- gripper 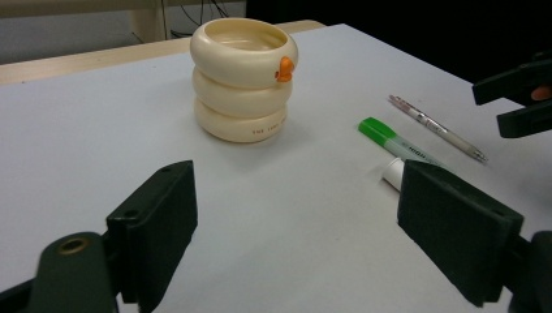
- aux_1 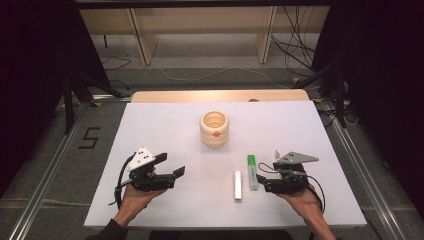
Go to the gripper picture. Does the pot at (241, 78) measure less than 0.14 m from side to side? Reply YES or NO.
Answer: YES
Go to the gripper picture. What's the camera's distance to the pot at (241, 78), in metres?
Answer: 0.243 m
